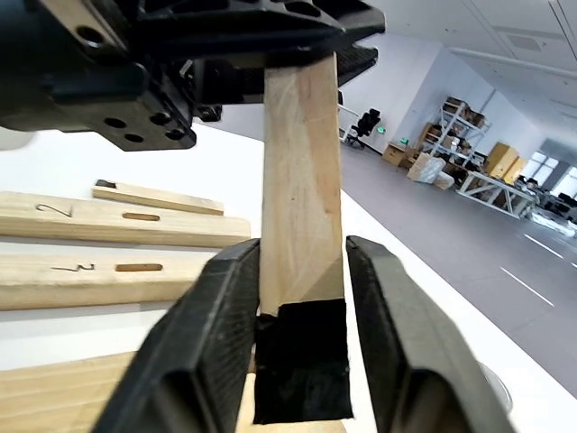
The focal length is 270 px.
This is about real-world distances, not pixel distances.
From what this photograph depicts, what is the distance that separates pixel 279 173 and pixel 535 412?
1.184 feet

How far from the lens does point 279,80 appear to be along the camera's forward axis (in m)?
0.117

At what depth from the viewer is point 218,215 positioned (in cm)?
36.8

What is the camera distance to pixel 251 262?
0.295 ft

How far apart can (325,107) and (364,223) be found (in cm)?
44.9

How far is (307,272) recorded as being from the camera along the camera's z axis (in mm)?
96

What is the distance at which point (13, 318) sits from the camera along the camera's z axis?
16.8cm

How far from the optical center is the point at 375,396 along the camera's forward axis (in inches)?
2.74

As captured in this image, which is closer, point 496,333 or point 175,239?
point 175,239

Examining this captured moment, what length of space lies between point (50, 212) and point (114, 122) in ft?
0.614

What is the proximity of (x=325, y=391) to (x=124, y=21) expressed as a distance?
132 millimetres

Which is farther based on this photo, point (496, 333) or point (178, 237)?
point (496, 333)

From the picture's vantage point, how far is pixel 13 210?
21.1cm

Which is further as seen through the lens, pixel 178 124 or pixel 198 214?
pixel 198 214

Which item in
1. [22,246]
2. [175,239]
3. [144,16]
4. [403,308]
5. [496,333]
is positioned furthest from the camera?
[496,333]

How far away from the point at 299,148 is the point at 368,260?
2.13 inches

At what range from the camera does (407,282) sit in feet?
0.232

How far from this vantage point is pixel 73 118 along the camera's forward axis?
10.2 cm

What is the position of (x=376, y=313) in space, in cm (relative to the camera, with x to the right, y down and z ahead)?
(1.9, 2.1, 6.7)

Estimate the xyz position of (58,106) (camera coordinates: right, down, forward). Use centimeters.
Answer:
(-8.3, -4.2, 9.4)

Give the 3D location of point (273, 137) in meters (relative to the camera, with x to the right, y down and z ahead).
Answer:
(-0.011, -0.037, 0.111)

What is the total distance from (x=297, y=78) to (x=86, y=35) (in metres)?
0.073

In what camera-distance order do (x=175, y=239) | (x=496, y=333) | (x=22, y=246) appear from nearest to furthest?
(x=22, y=246), (x=175, y=239), (x=496, y=333)
